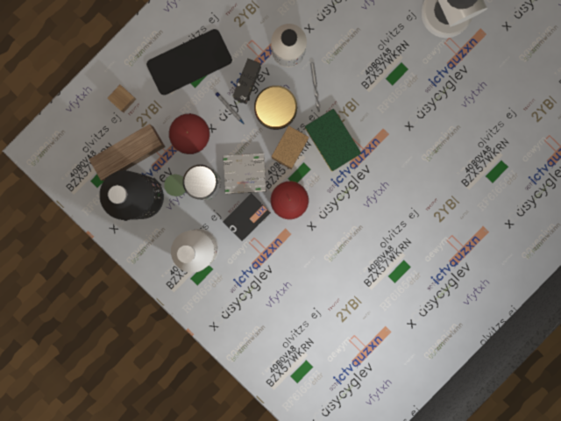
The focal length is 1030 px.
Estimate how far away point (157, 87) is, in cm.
204.5
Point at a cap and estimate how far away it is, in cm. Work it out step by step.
Location: (174, 185)
Edges: (172, 174), (176, 196)
Apparent size = √((176 - 172)² + (196 - 174)²) = 22 px
Actual size ≈ 4.3 cm
Distance = focal length × actual size / apparent size = 1030 × 4.3 / 22 = 201.3 cm
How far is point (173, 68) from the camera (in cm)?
204.4
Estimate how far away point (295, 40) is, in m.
1.89
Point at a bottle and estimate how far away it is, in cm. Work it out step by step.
Location: (288, 45)
Edges: (272, 45), (305, 45)
Apparent size = 305 - 272 = 33 px
Actual size ≈ 6.2 cm
Distance = focal length × actual size / apparent size = 1030 × 6.2 / 33 = 193.5 cm
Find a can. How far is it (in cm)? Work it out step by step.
Location: (275, 107)
Edges: (275, 85), (275, 129)
Apparent size = 129 - 85 = 44 px
Actual size ≈ 8.6 cm
Distance = focal length × actual size / apparent size = 1030 × 8.6 / 44 = 201.3 cm
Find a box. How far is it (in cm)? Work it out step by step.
Location: (246, 81)
Edges: (239, 101), (255, 61)
Apparent size = √((255 - 239)² + (101 - 61)²) = 43 px
Actual size ≈ 8.3 cm
Distance = focal length × actual size / apparent size = 1030 × 8.3 / 43 = 198.8 cm
